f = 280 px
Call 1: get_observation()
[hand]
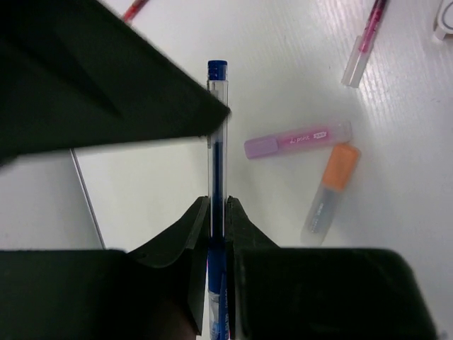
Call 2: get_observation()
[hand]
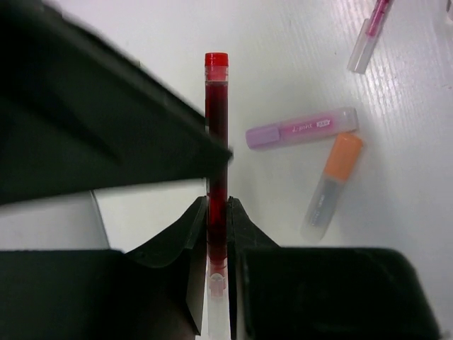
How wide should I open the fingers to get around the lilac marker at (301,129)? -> 27 millimetres.
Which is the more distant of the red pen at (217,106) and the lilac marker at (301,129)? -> The lilac marker.
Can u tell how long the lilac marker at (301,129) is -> 117 millimetres.
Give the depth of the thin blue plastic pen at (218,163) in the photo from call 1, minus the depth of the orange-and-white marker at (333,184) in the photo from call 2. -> -146 millimetres.
